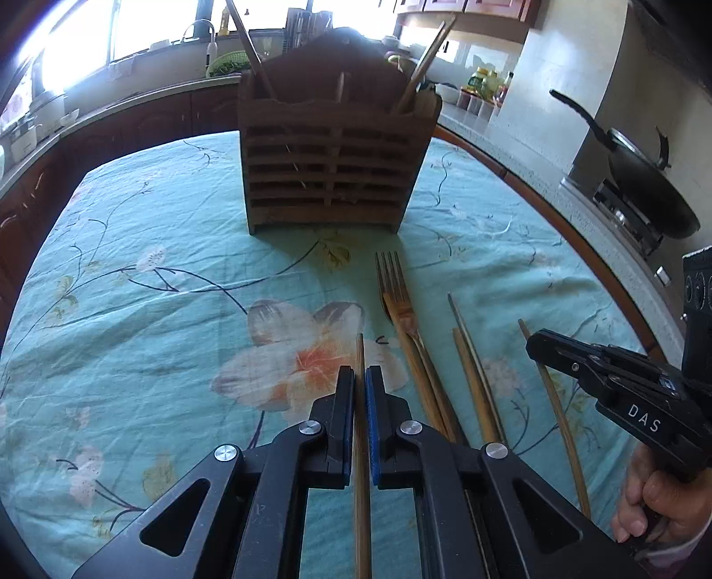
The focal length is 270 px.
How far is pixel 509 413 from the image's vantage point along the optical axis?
0.18 m

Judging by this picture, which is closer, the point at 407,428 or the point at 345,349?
the point at 407,428

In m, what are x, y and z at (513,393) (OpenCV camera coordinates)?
(0.122, 0.069, 0.188)

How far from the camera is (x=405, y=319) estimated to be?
0.21 metres

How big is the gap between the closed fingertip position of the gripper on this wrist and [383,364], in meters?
0.05

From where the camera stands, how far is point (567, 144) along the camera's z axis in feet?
1.82

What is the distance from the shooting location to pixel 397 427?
0.244 ft

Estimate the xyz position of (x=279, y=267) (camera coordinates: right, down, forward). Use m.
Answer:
(-0.063, -0.030, 0.214)

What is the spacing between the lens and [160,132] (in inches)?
31.41

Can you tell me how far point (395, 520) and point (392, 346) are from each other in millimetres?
115

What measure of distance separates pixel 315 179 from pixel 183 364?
171 mm

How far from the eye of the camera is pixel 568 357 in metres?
0.14

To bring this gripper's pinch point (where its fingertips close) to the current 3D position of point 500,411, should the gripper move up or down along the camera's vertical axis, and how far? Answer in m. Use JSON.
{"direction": "down", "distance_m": 0.043}

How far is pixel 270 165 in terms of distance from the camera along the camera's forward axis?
19.3 centimetres

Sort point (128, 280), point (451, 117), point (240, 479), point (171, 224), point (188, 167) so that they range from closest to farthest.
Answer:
point (240, 479), point (128, 280), point (171, 224), point (188, 167), point (451, 117)

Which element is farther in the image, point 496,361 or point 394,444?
point 496,361

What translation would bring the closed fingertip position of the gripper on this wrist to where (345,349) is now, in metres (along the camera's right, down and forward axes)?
(-0.008, -0.006, 0.050)

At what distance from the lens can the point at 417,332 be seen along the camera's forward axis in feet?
0.66

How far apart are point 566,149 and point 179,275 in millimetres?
971

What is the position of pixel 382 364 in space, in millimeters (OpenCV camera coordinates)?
(15, 39, 181)

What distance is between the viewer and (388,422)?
0.08 meters

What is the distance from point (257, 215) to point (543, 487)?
25.3 centimetres

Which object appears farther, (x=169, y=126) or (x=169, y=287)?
(x=169, y=126)

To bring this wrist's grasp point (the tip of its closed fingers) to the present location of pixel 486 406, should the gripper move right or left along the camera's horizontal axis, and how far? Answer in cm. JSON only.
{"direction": "right", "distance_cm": 9.0}

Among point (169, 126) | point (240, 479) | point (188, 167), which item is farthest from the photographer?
point (169, 126)

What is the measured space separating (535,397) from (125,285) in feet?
1.16
